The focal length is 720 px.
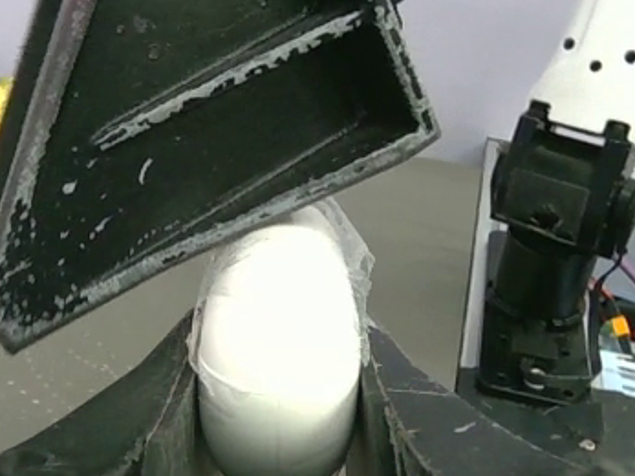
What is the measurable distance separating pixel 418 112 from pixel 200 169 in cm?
3.7

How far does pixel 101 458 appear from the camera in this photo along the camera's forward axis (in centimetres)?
7.3

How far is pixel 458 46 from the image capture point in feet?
2.499

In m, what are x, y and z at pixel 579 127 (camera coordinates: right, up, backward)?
(0.154, 0.065, -0.429)

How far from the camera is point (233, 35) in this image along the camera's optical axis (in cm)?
11.5

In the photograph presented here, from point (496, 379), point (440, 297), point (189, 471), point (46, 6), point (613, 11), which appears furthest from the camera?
point (440, 297)

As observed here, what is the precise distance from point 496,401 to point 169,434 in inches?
15.61

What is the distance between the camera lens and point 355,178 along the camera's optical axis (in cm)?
11.9

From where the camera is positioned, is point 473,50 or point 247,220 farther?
point 473,50

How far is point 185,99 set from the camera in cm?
11.2

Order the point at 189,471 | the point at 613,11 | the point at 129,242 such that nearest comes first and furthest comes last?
the point at 189,471 < the point at 129,242 < the point at 613,11

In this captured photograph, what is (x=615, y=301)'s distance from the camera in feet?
1.822

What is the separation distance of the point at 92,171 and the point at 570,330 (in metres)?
0.445

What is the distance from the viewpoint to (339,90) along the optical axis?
0.122 meters

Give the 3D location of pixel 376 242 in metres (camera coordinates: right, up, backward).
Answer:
(0.048, -0.004, -0.600)

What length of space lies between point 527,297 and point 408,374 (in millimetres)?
408

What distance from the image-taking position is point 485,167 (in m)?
0.738

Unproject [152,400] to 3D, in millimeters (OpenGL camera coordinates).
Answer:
(-22, -21, -94)

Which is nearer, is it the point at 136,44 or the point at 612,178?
the point at 136,44

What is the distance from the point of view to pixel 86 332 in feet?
1.528

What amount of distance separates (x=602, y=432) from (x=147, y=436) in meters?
0.406
